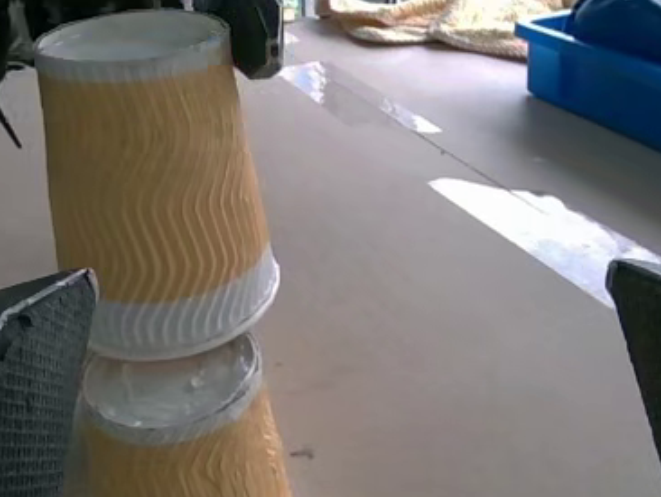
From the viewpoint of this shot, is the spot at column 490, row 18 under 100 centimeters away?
yes
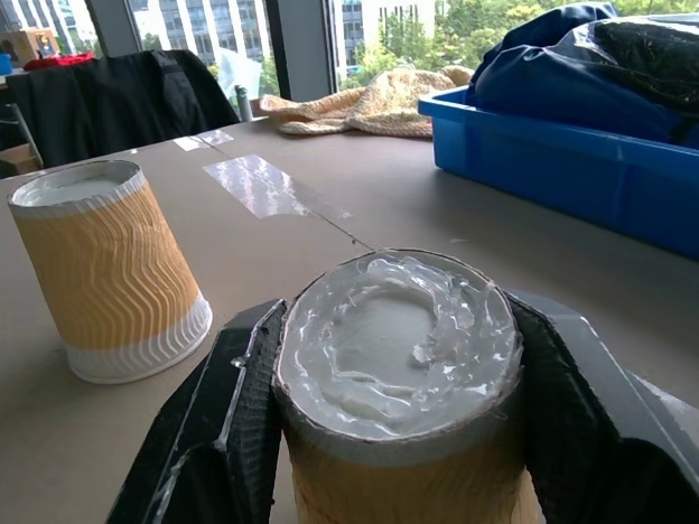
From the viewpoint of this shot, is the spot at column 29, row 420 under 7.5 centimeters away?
no
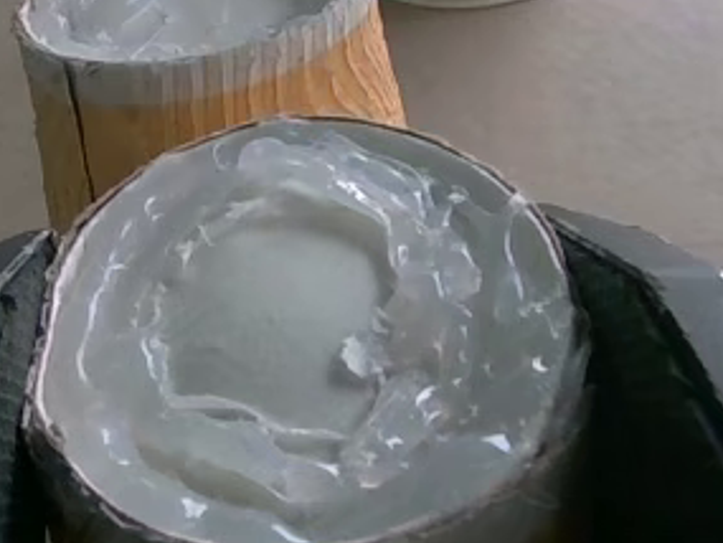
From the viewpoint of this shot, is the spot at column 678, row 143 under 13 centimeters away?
no
